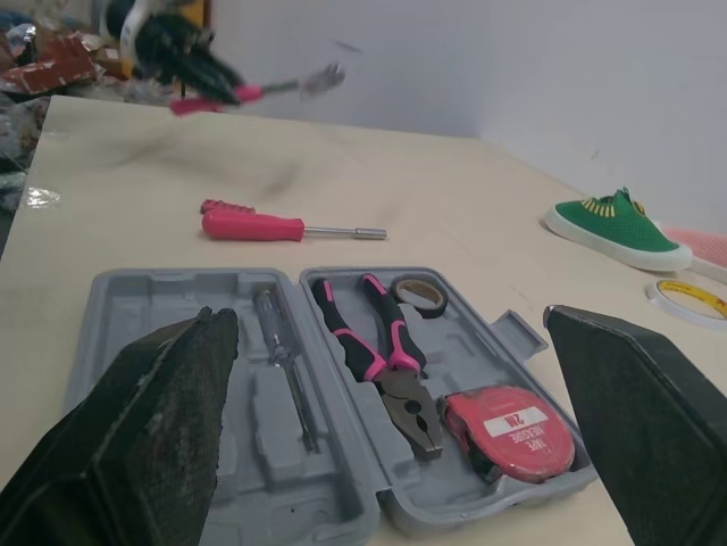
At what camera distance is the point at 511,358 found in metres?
0.293

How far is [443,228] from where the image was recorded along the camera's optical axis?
1.677 ft

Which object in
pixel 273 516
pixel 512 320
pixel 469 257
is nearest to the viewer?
pixel 273 516

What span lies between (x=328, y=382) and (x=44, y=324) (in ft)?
0.553

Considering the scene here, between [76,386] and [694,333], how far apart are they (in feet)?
1.653

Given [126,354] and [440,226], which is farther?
[440,226]

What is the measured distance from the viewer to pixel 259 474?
0.191m

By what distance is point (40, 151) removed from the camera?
45.5 cm

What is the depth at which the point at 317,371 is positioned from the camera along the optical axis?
241 mm

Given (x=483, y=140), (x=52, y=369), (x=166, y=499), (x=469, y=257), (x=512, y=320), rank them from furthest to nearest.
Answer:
1. (x=483, y=140)
2. (x=469, y=257)
3. (x=512, y=320)
4. (x=52, y=369)
5. (x=166, y=499)

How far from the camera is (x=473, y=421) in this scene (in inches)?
9.18

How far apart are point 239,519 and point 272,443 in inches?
1.33

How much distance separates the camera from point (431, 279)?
0.368m

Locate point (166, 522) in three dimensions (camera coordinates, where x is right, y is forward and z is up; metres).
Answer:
(-0.027, 0.061, -0.034)

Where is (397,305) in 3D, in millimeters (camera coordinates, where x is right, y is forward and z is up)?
(23, 309, -20)

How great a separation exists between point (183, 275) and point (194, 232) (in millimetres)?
105

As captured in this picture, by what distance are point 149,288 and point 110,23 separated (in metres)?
0.290

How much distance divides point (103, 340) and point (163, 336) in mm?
196

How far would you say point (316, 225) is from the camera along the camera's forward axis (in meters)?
0.443

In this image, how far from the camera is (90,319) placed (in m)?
0.238

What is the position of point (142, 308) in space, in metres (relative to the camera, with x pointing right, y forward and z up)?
(-0.135, 0.270, -0.020)

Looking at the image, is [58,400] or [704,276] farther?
[704,276]
